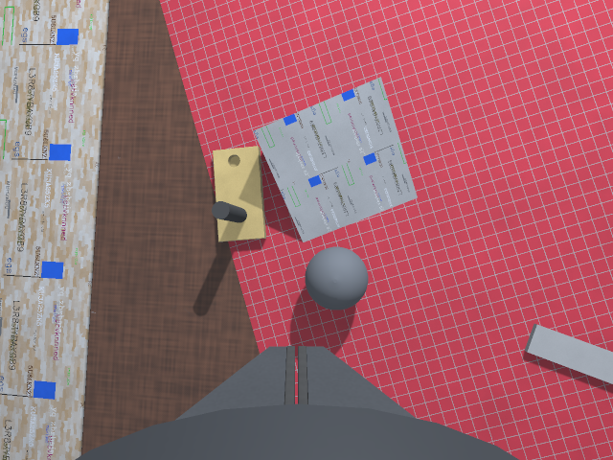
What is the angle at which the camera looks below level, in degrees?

84

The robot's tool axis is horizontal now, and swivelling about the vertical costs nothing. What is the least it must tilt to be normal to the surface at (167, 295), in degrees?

90

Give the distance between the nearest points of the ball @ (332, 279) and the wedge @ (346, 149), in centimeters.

2

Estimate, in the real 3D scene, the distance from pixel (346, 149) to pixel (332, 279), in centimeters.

12

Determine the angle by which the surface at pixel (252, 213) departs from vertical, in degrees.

89

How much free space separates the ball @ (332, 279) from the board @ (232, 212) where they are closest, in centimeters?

5

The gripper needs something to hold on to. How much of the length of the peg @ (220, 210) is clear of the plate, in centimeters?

6

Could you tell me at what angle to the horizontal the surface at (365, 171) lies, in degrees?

27

